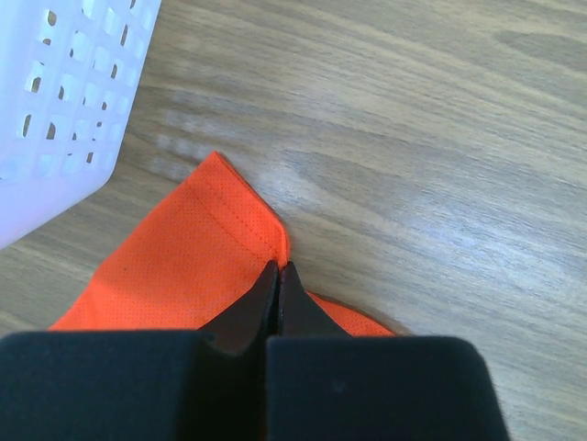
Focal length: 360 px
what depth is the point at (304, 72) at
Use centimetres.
Approx. 14.2cm.

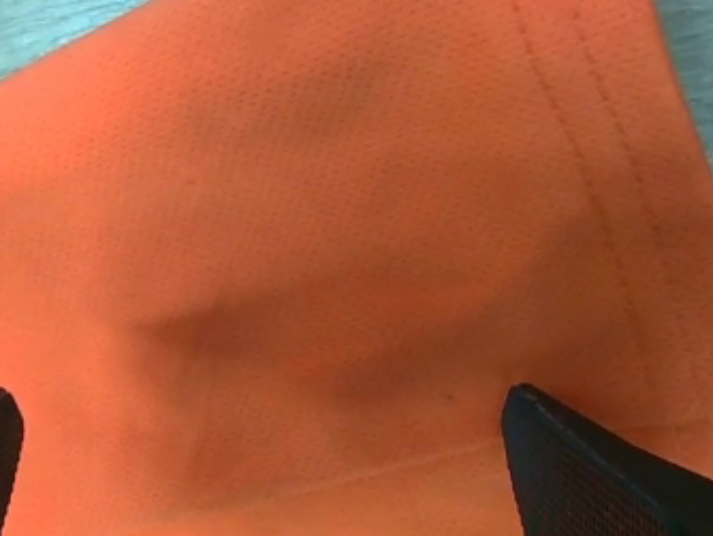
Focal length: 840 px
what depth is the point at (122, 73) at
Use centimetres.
Approx. 14.7cm.

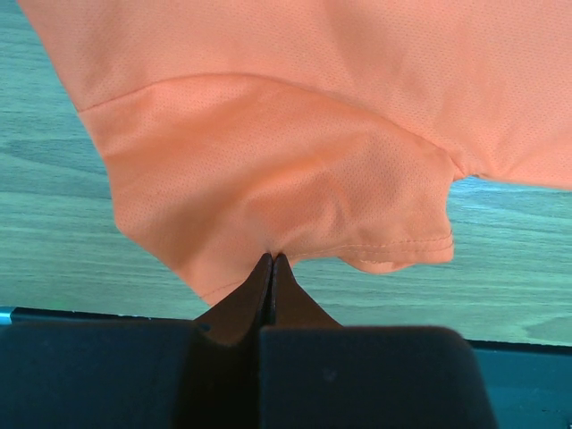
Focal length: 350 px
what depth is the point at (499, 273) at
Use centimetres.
Approx. 21.5cm.

